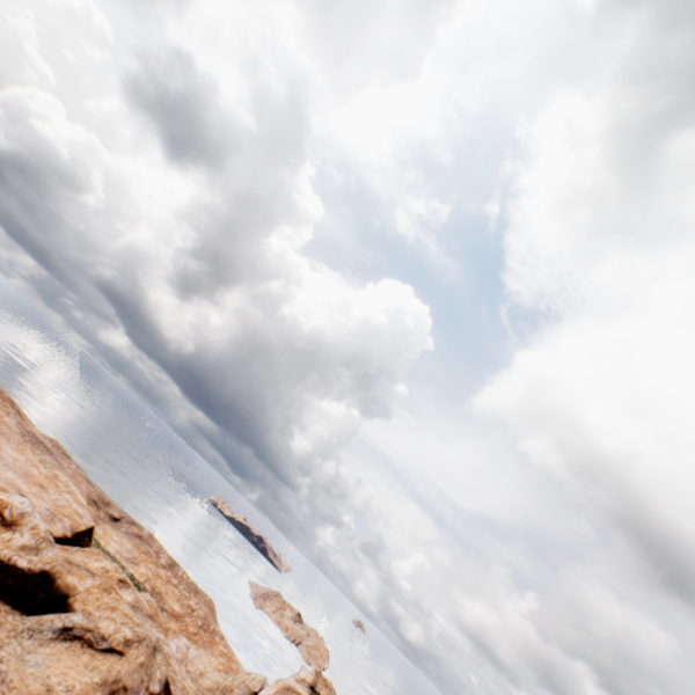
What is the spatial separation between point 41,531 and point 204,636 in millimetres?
27369

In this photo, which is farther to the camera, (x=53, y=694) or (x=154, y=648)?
(x=154, y=648)

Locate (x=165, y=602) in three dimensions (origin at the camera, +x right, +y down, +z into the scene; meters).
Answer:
(-18.65, 26.12, 38.58)

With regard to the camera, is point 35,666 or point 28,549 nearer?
point 35,666

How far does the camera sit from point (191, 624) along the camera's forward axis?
131ft

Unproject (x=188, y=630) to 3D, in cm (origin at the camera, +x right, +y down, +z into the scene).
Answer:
(-1634, 2908, 3875)

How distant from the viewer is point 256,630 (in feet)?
257

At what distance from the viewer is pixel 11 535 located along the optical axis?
68.4ft

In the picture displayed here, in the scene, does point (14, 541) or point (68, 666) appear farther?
point (14, 541)

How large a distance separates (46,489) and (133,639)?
15.2 metres

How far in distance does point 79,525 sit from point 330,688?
42.4 meters

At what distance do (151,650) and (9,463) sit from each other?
17260mm

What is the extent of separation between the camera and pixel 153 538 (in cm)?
4599

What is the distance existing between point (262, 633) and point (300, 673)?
158 ft

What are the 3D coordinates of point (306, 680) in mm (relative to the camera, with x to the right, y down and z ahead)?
(-4350, 35496, 40112)

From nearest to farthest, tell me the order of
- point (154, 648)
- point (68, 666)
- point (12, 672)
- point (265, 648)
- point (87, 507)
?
point (12, 672) → point (68, 666) → point (154, 648) → point (87, 507) → point (265, 648)

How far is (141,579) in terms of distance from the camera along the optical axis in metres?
37.9

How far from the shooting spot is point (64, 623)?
19.4 meters

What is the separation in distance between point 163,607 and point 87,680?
24974 mm

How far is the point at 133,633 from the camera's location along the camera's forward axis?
2209 cm

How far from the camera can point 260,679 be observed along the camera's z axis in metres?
36.7

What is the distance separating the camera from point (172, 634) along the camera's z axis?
3534 cm

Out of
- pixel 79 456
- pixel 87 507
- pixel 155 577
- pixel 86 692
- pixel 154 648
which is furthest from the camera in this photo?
pixel 79 456
